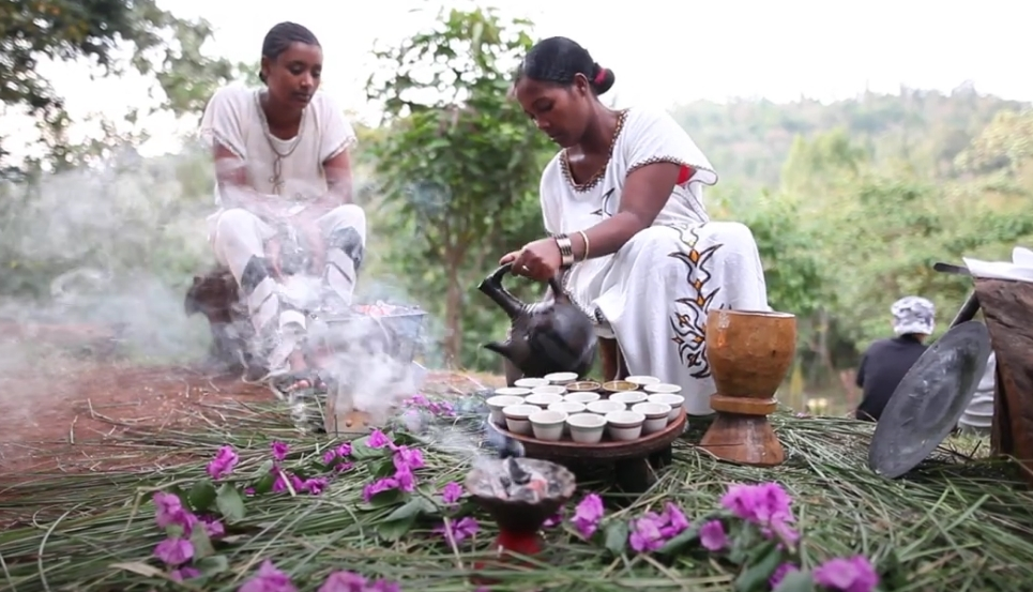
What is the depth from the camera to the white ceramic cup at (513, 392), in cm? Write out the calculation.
Opposite edges: (495, 389), (530, 392)
Real span across the view ≈ 10.3 cm
Span in pixels = √((530 - 495)² + (392 - 389)²) = 35 px
Focal length ≈ 710 px
Distance from the camera = focal length × real span / span in pixels = 710 × 10.3 / 35 = 208.9 cm
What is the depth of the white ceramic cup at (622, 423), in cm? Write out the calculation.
Opposite edges: (605, 417), (644, 417)
Real span across the view ≈ 9.8 cm
Span in pixels = 644 - 605 = 39 px
Distance from the camera = focal length × real span / span in pixels = 710 × 9.8 / 39 = 178.4 cm
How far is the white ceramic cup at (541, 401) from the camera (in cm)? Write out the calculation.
Opposite edges: (524, 399), (562, 399)
Real span across the view ≈ 10.3 cm
Span in pixels = 562 - 524 = 38 px
Distance from the camera = focal length × real span / span in pixels = 710 × 10.3 / 38 = 192.4 cm
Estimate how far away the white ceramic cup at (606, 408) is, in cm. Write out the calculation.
Opposite edges: (586, 407), (626, 407)
Real span across the view ≈ 10.5 cm
Span in pixels = 626 - 586 = 40 px
Distance from the camera = focal length × real span / span in pixels = 710 × 10.5 / 40 = 186.4 cm
